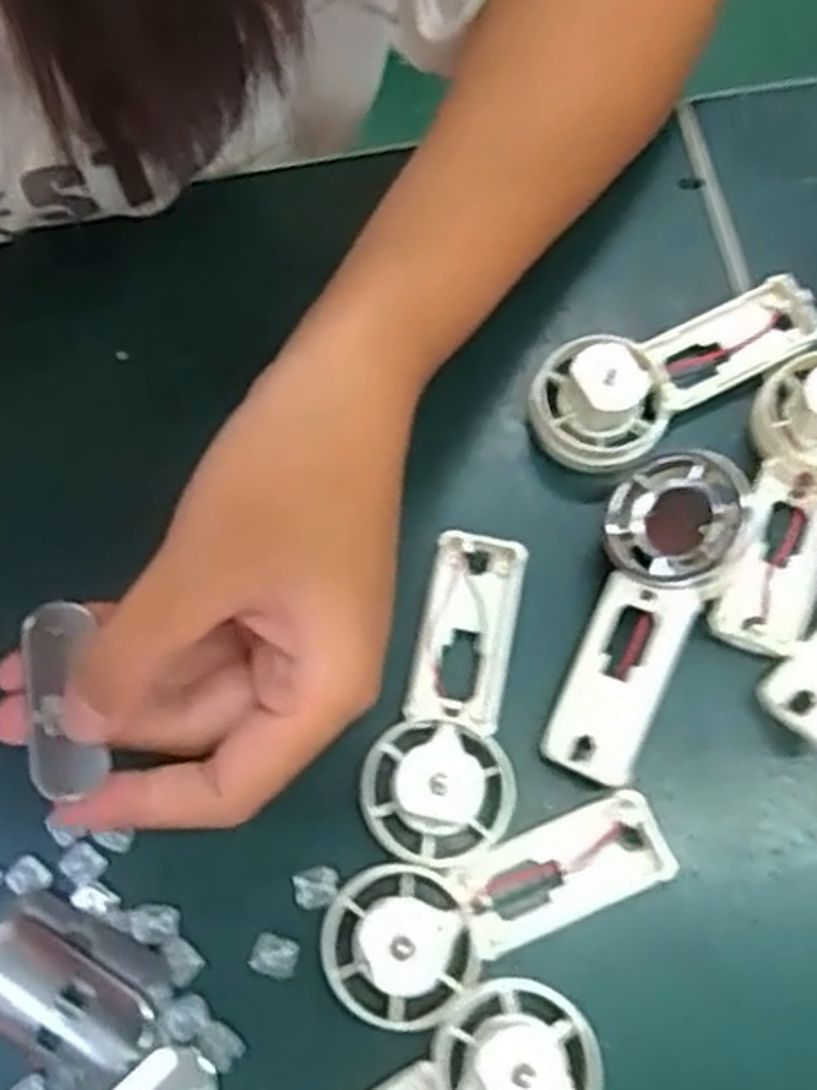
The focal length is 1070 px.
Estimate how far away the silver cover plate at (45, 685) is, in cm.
26.9
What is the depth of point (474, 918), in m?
0.26
